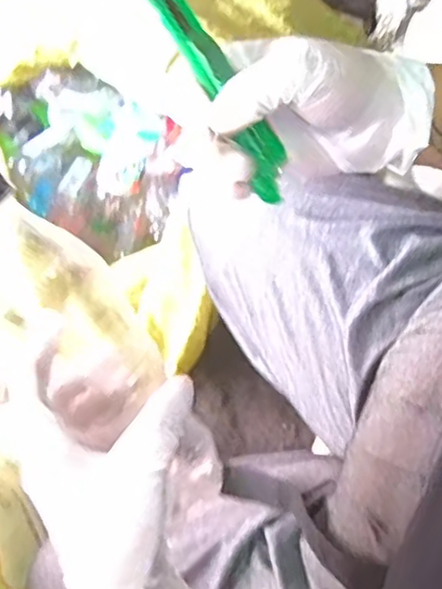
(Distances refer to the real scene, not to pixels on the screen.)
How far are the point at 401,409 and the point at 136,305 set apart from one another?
57.6cm

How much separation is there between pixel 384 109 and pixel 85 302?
2.126ft

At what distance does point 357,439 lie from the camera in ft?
1.333

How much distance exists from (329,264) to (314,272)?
0.014m

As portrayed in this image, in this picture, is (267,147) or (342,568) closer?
(267,147)

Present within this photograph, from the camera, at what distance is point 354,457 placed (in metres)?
0.399

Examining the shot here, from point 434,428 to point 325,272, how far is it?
16.1 centimetres

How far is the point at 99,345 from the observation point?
34.25 inches

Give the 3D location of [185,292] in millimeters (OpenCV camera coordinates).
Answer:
(-51, -4, 910)

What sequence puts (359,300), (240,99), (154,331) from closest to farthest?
(240,99)
(359,300)
(154,331)

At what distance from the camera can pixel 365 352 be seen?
1.508 feet

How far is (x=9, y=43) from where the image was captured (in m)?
0.897

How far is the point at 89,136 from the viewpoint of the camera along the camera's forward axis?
0.958 meters

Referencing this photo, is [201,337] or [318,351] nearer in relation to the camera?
[318,351]

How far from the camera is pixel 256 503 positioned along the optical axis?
48.0 cm

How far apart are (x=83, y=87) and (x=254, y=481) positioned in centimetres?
67.2

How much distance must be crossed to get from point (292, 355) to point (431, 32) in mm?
550

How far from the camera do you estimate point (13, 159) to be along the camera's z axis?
0.918 m

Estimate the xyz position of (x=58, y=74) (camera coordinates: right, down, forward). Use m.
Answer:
(-0.238, -0.325, 0.911)

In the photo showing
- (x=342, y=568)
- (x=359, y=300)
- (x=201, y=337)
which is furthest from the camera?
(x=201, y=337)

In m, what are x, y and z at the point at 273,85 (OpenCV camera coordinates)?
(0.025, -0.101, 0.292)

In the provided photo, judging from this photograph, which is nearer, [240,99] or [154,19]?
[240,99]

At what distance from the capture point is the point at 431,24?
805 millimetres
